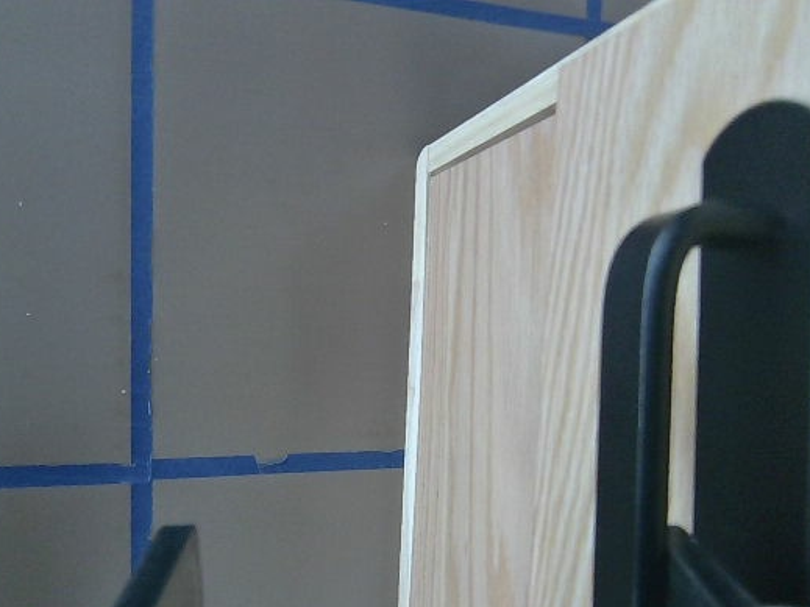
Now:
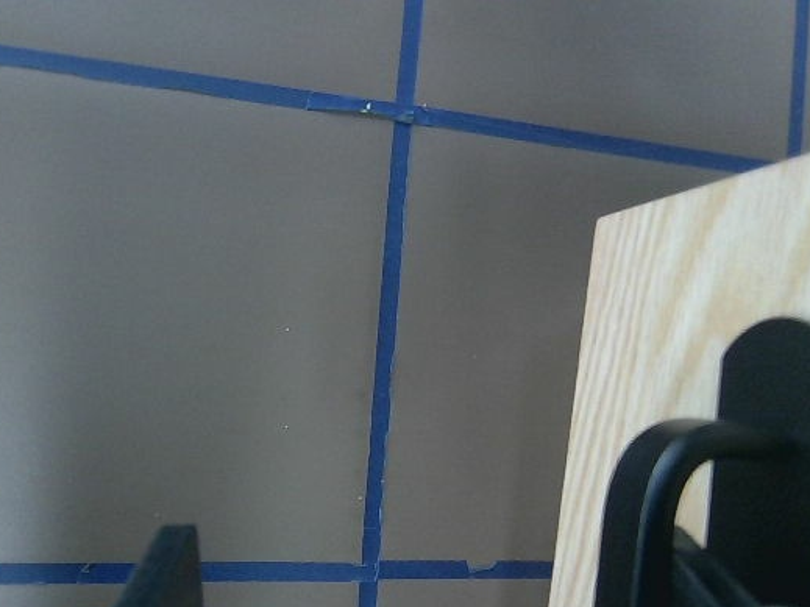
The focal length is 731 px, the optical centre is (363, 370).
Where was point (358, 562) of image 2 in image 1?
[126, 462]
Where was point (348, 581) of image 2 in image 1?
[117, 483]
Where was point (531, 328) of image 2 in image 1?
[312, 199]
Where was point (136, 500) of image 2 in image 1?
out of view
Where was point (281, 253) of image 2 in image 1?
[6, 115]
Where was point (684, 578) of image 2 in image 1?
on the gripper
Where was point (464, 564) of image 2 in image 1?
[251, 458]
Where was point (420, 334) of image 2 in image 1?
[182, 207]
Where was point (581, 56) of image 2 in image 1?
out of view
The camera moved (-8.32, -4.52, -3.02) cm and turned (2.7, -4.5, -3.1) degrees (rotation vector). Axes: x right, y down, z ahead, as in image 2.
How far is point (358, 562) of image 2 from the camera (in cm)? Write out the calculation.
Same point in image 1: (126, 462)
Lens distortion: small
Corrected for the turn = (126, 462) rotated by (-2.7, 4.5, 3.1) degrees = (181, 484)
Shift in x = 181 - 358 = -177 px
Pixels from centre = 181 - 363 = -182 px
Depth = (focal length · move right - pixels from centre · move ahead) / shift = (731 · (-8.32) - (-182) · (-3.02)) / (-177) = (-6081.92 - 549.64) / (-177) = -6631.56 / (-177) = 37.5 cm
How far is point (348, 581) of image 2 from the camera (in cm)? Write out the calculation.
Same point in image 1: (117, 483)
Lens distortion: small
Corrected for the turn = (117, 483) rotated by (-2.7, 4.5, 3.1) degrees = (171, 504)
Shift in x = 171 - 348 = -177 px
Pixels from centre = 171 - 363 = -192 px
Depth = (focal length · move right - pixels from centre · move ahead) / shift = (731 · (-8.32) - (-192) · (-3.02)) / (-177) = (-6081.92 - 579.84) / (-177) = -6661.76 / (-177) = 37.6 cm
